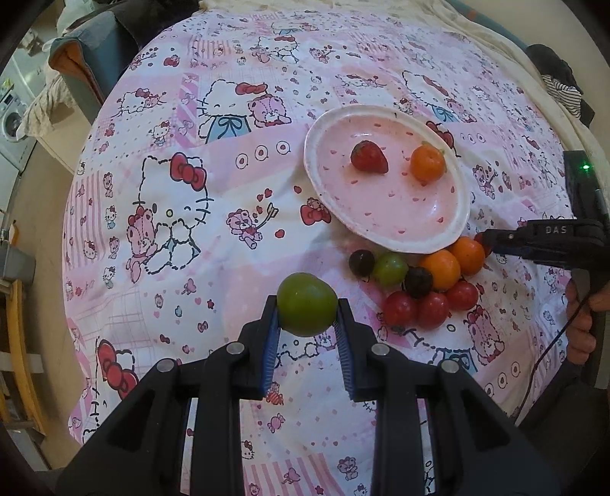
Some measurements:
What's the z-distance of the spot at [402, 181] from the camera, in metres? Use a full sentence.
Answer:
The camera is separated from the spot at [402, 181] by 0.251 m.
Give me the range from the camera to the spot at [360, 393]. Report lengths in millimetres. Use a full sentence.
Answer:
The estimated depth of the spot at [360, 393] from the camera is 60 mm.
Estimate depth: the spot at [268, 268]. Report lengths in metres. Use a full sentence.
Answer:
The distance between the lens and the spot at [268, 268] is 0.184 m.
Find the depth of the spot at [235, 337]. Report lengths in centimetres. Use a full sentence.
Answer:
The depth of the spot at [235, 337] is 16.7 cm.
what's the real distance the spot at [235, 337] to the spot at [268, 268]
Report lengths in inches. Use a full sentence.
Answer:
As the crow flies, the spot at [235, 337] to the spot at [268, 268] is 2.4 in.
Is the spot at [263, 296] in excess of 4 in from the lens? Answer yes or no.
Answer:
yes
